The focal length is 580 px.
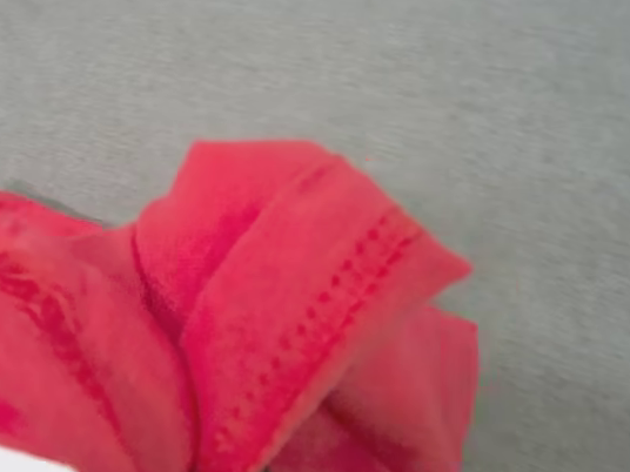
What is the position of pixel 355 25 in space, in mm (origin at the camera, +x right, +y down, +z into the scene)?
(17, -99, 305)

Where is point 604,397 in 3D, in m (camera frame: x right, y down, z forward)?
(0.096, 0.055, 0.214)

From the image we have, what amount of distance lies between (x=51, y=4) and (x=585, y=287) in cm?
32.1

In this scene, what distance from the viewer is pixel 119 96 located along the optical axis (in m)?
0.300

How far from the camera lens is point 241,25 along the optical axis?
0.315 meters

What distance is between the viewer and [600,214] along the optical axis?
0.244m

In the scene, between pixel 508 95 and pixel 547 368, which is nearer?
pixel 547 368

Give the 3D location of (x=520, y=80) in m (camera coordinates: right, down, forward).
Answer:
(0.082, -0.063, 0.278)

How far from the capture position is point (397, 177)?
259 mm

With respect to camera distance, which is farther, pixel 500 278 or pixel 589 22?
pixel 589 22

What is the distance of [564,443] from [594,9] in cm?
19.0

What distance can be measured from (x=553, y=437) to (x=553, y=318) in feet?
0.139

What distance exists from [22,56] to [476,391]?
0.299 m

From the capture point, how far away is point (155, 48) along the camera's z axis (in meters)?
0.314

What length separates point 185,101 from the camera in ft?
0.961

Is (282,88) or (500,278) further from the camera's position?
(282,88)

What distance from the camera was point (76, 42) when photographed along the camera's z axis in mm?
325

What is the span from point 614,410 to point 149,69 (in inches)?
9.99

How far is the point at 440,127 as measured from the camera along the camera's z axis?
26.9cm

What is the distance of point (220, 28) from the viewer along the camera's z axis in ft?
1.034
